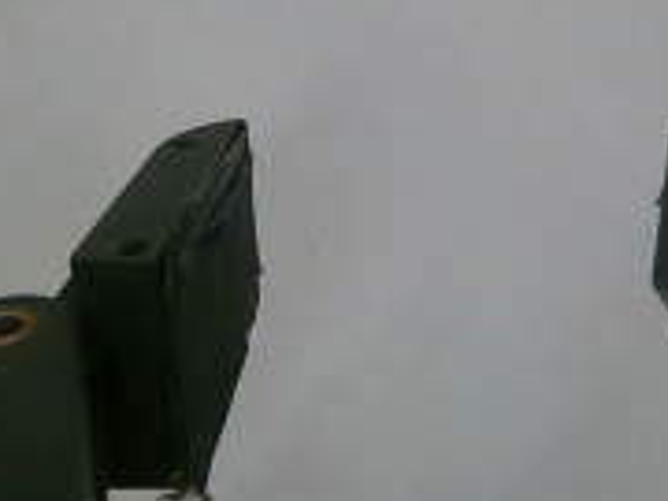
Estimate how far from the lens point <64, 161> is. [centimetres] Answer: The camera is 19.9cm from point <64, 161>.
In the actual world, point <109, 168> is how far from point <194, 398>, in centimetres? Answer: About 12.6cm apart.
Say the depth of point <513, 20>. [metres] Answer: Maybe 0.231m.
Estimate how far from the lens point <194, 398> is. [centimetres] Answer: The camera is 8.6cm from point <194, 398>.
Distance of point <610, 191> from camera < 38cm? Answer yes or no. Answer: Yes
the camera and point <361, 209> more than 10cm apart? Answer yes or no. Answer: Yes
